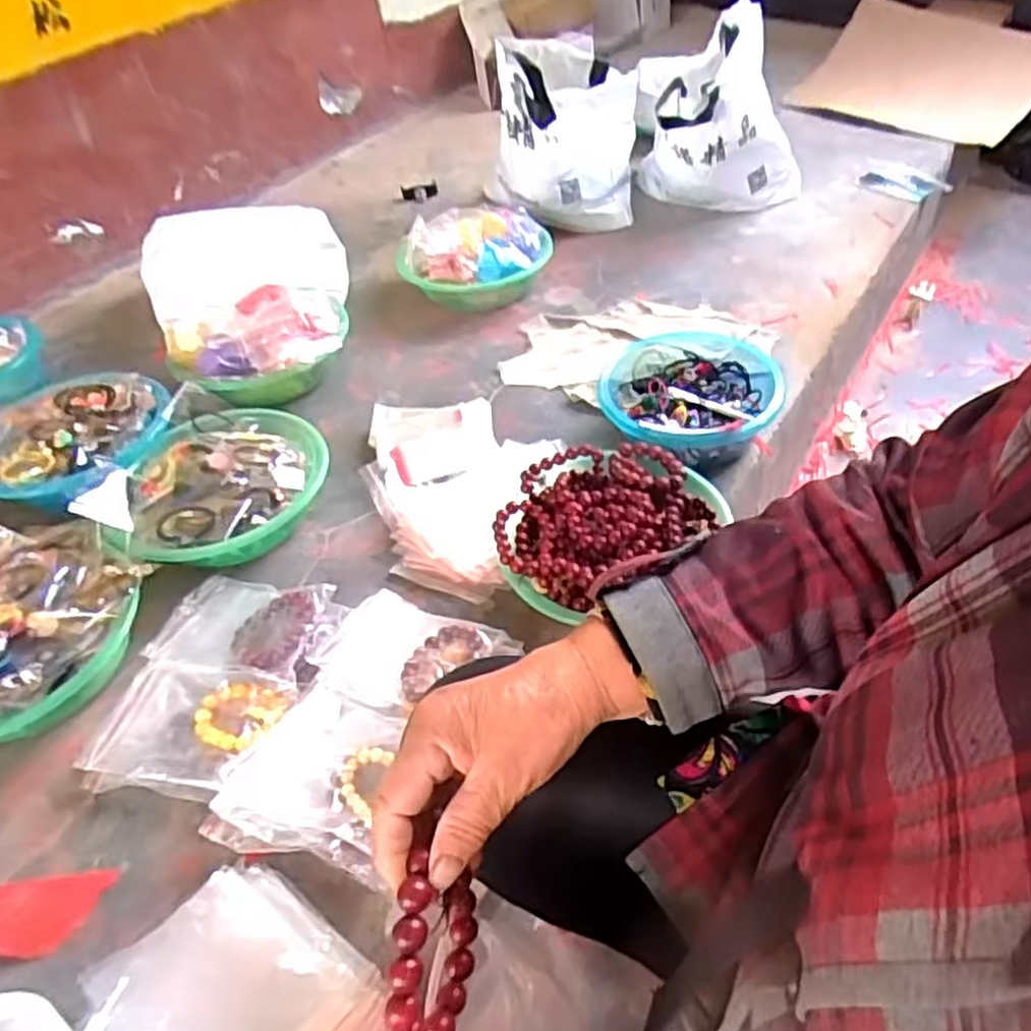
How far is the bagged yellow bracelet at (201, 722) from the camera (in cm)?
70.9
